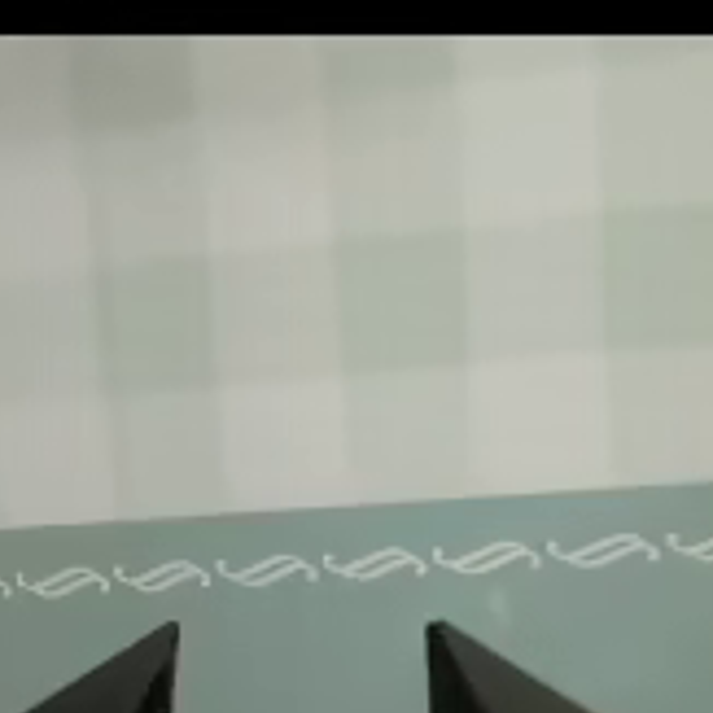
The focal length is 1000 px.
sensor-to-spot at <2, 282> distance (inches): 13
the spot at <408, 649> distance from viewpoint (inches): 13
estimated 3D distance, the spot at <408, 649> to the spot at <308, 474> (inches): 3
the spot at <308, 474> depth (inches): 13
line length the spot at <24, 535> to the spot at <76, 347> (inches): 3
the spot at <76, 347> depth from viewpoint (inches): 13
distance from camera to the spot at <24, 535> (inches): 13
